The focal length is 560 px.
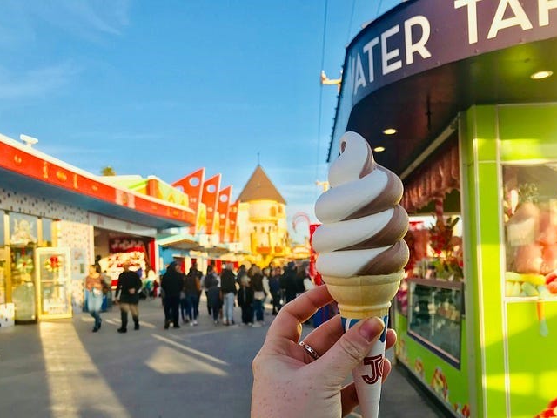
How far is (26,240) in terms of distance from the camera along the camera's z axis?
57.2ft

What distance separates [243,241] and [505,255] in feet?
205

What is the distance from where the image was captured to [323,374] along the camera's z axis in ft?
5.14

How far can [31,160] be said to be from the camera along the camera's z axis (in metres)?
14.8

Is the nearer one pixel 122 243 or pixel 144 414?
pixel 144 414

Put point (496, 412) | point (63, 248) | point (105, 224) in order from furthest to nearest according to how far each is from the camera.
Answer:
point (105, 224) → point (63, 248) → point (496, 412)

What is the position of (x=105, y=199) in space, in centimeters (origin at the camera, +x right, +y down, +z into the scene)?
(-608, -32, 1999)

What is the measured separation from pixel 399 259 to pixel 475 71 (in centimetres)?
284

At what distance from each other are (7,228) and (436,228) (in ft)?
43.6

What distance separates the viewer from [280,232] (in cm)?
7568

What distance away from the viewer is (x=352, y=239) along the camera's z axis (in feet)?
5.86

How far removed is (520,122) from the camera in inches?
201

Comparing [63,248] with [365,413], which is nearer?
[365,413]

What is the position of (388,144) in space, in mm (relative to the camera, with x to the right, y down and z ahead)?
(1427, -829, 7186)

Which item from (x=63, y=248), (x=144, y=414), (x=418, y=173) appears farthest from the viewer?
(x=63, y=248)

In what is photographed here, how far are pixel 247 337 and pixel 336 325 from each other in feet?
35.5

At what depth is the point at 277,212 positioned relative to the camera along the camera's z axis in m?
77.0

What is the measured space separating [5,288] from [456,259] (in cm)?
1417

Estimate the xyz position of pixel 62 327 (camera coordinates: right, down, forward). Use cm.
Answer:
(-584, 322, 1540)

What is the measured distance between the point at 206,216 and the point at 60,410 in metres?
33.1

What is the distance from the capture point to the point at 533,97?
497cm

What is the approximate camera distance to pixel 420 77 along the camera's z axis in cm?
424

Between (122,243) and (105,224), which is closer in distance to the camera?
(105,224)
